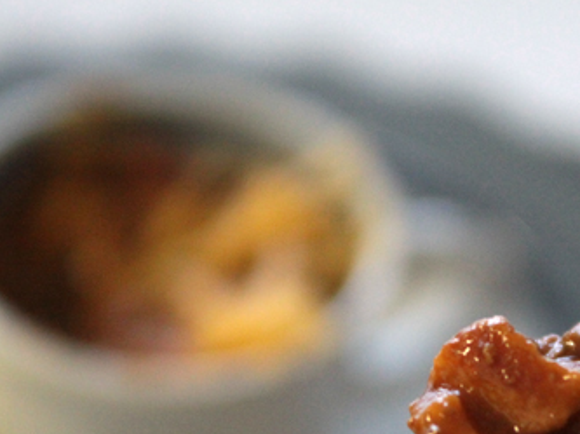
Looking through the camera, the cup handle at 443,288 is about 15.1 inches away.
